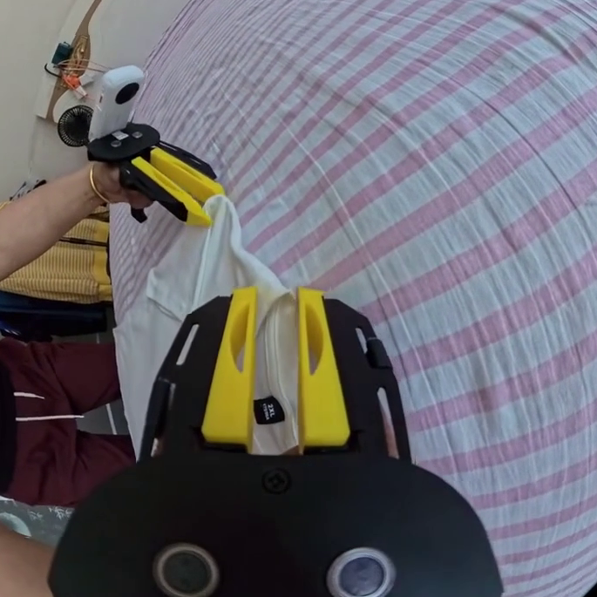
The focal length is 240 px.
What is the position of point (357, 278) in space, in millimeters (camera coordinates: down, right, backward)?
(-16, 49, -196)

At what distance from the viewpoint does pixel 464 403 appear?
140 millimetres

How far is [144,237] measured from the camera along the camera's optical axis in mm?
571

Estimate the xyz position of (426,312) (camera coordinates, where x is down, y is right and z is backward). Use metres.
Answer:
(0.010, 0.091, -0.160)

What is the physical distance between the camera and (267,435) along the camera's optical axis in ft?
0.83

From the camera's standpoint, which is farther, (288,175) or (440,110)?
(288,175)

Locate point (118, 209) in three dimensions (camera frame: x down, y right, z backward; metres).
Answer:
(-0.373, -0.753, -0.810)

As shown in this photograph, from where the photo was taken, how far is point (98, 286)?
1.00 meters

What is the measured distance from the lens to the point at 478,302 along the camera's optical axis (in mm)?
138

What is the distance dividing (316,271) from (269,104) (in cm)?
26.5

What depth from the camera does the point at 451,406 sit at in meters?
0.14

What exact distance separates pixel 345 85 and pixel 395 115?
0.08 meters

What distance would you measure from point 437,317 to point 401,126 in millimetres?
159

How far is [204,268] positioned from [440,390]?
1.023ft

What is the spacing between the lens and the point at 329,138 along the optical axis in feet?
0.72

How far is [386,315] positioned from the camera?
17.9 centimetres

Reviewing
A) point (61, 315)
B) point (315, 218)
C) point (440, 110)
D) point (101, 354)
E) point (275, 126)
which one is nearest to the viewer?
point (440, 110)

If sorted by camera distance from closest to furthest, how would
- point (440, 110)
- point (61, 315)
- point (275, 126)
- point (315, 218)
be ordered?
point (440, 110), point (315, 218), point (275, 126), point (61, 315)

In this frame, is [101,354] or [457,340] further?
[101,354]

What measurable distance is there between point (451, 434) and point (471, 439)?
0.053ft

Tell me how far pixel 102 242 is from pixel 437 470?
171.4 cm

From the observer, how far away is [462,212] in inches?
5.65

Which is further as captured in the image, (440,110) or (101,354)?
(101,354)
